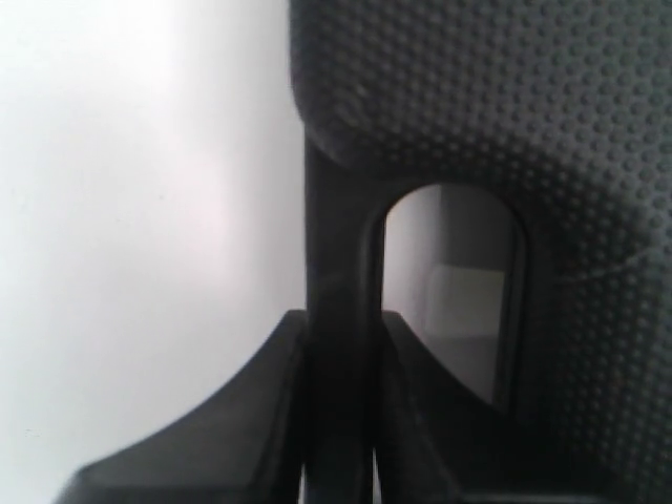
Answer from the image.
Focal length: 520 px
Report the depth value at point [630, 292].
From where the picture was taken, point [630, 292] is about 2.4 in away.
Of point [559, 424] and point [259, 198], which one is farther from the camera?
Between point [559, 424] and point [259, 198], the one that lies farther from the camera is point [259, 198].
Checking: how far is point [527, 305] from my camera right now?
From the lens, point [527, 305] is about 2.9 in away.
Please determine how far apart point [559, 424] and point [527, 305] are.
The estimated distance from point [527, 305] to point [559, 424] is 0.6 in.
